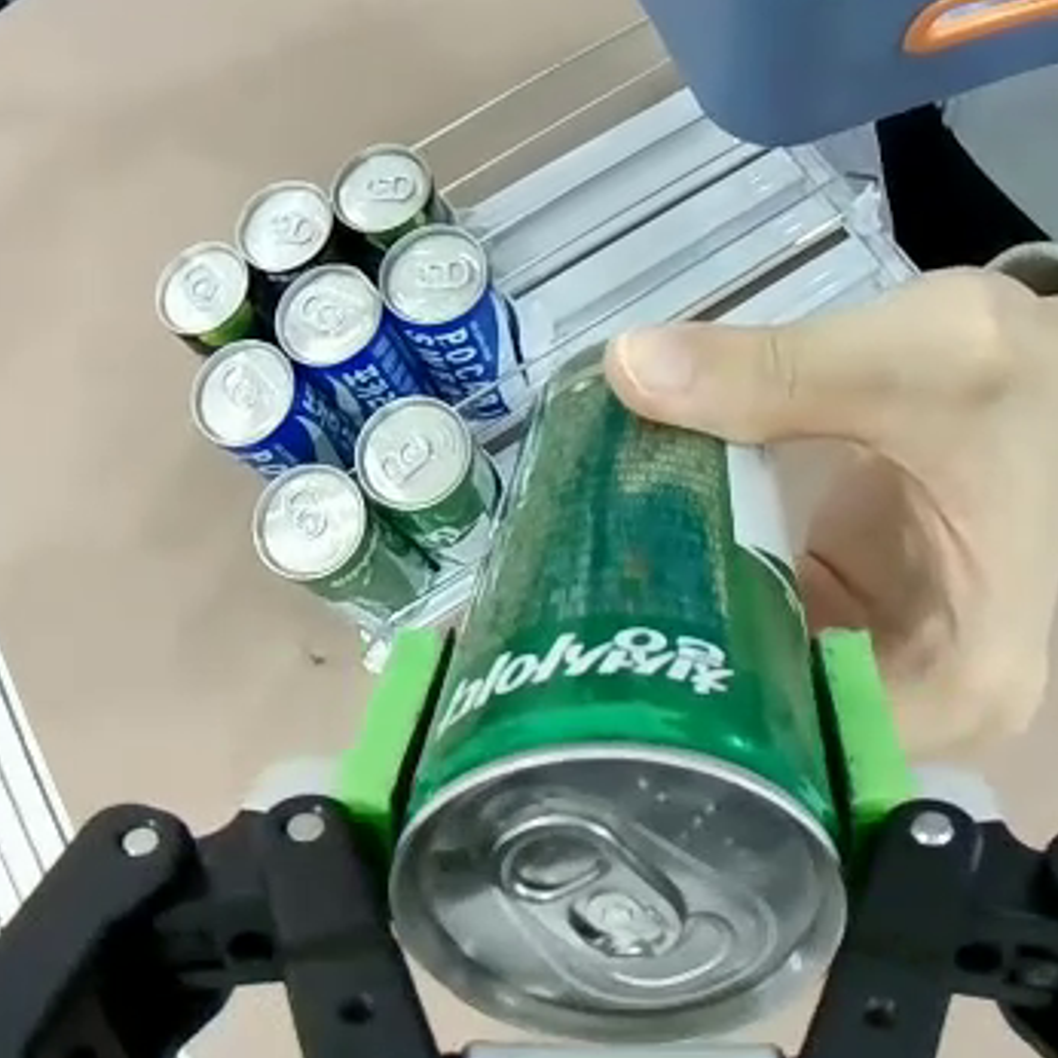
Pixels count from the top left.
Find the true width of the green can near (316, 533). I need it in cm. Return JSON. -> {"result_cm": 4.3}
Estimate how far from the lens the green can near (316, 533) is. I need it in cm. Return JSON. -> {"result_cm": 45.8}
